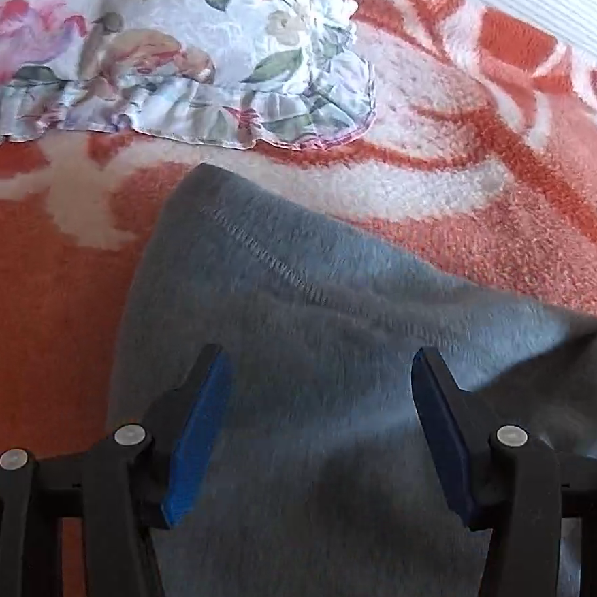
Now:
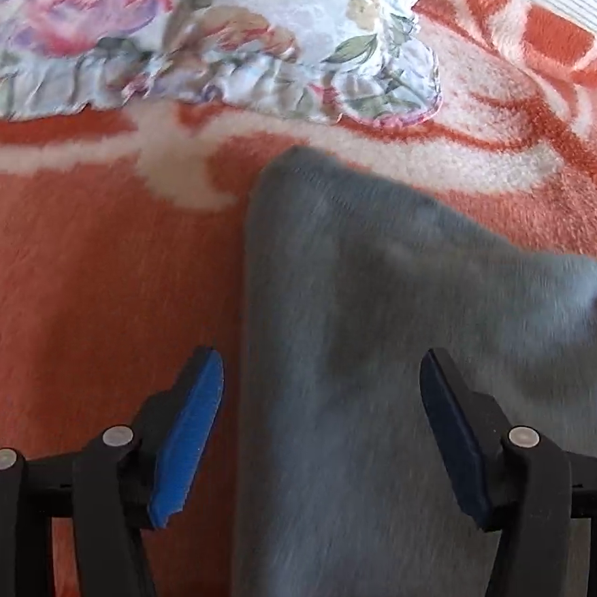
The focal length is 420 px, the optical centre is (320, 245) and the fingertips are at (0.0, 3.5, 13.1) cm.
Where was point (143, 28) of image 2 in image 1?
[59, 55]
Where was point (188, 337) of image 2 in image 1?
[86, 378]
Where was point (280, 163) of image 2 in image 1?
[183, 195]
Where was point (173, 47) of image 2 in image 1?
[89, 74]
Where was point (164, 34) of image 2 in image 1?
[79, 61]
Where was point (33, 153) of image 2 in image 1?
out of view
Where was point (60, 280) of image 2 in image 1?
out of view
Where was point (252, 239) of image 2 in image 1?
[150, 278]
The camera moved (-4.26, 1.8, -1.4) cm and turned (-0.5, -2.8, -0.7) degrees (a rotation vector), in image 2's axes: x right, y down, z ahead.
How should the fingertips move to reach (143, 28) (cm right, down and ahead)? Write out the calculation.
In image 1: (59, 55)
Lens distortion: too large to triangulate
Depth ~ 24.8 cm
Right of the camera ~ -12.5 cm
Down from the camera ~ -15.3 cm
From the fingertips = (right, down, depth) - fingertips = (-12.5, -15.3, 24.8) - (0.0, 3.5, 13.1) = (-12.5, -18.8, 11.7) cm
If I closed now, would that point be between the fingertips? no
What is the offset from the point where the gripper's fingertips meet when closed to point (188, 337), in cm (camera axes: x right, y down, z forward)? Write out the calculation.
In image 1: (86, 378)
Lens distortion: too large to triangulate
Depth ~ 19.2 cm
Right of the camera ~ -6.4 cm
Down from the camera ~ 4.4 cm
From the fingertips = (right, down, depth) - fingertips = (-6.4, 4.4, 19.2) - (0.0, 3.5, 13.1) = (-6.4, 0.9, 6.1) cm
If I closed now, would that point be between the fingertips? no
